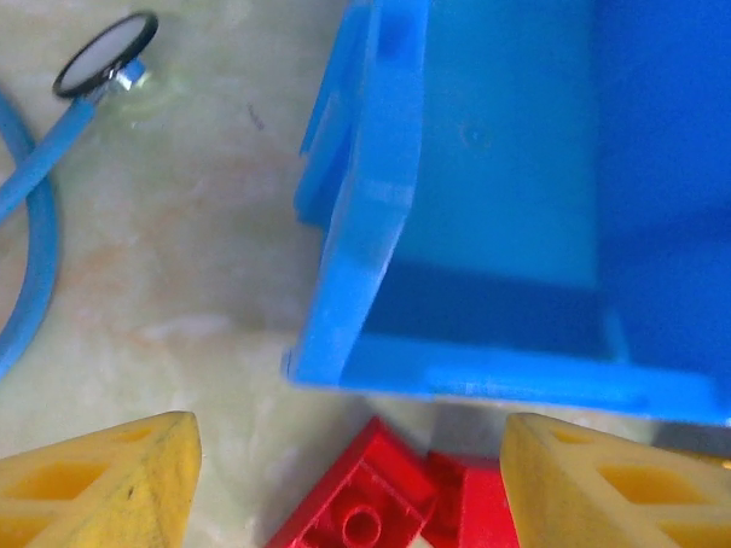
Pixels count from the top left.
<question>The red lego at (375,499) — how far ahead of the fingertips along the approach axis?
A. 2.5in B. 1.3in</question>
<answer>B.</answer>
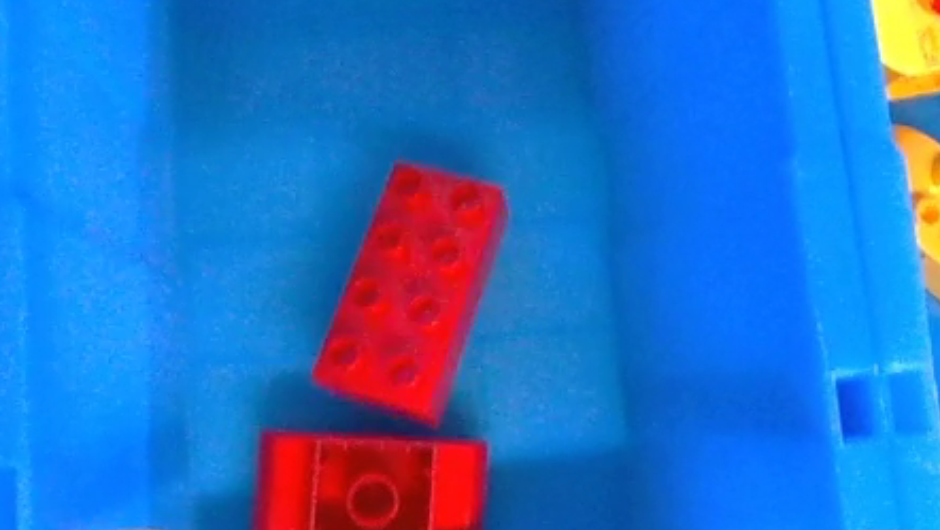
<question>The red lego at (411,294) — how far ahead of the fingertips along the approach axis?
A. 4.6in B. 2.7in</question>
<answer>A.</answer>
